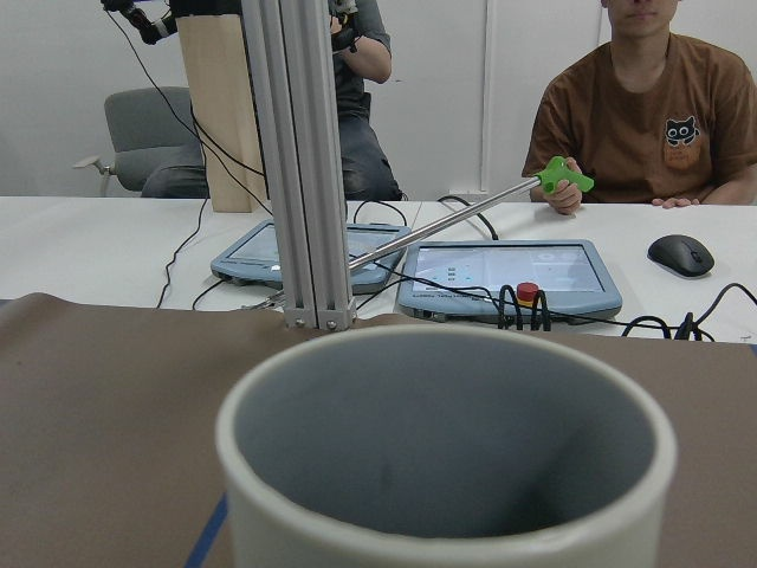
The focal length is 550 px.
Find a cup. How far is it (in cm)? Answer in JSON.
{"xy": [408, 446], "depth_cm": 15.1}
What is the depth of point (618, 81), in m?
1.284
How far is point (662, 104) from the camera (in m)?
1.254
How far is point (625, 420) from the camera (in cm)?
12.1
